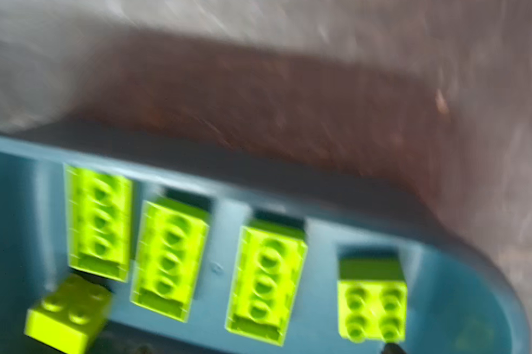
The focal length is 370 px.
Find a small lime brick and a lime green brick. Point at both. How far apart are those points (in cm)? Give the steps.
Small lime brick: pixel (371, 286), depth: about 17.6 cm
Lime green brick: pixel (273, 248), depth: about 18.1 cm
Offset across the image: about 5.0 cm
Depth offset = 18.1 - 17.6 = 0.5 cm
Straight-line distance = sqrt(offset across the image^2 + depth offset^2) = sqrt(5.0^2 + 0.5^2) = 5.0 cm
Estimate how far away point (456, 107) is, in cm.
16.2
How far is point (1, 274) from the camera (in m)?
0.199
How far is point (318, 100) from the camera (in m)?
0.170
